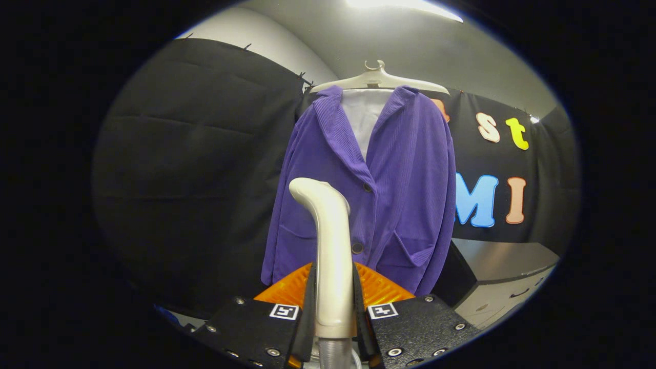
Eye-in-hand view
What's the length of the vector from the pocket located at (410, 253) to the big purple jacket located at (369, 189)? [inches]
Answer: 5.7 in
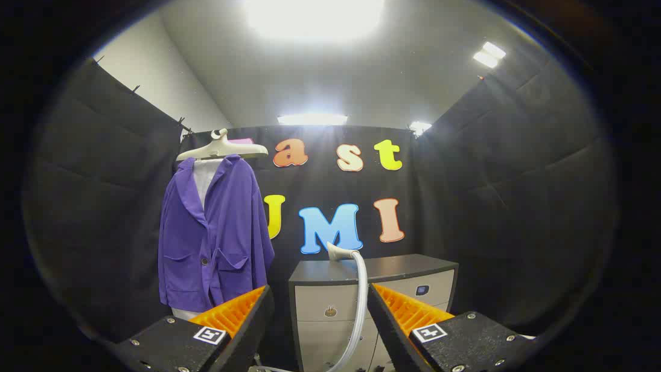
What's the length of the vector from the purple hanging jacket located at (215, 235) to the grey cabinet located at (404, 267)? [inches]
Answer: 23.6 in
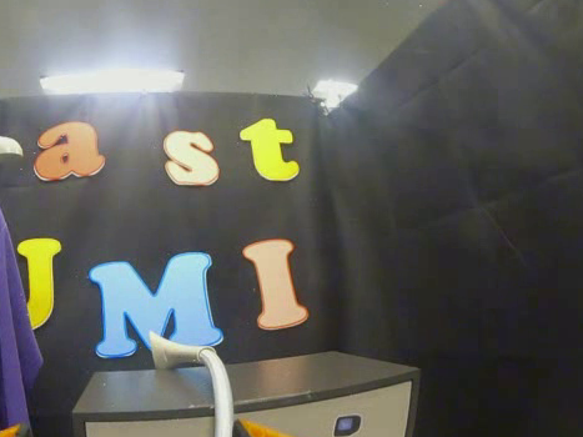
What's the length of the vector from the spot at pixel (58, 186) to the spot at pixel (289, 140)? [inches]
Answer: 31.4 in
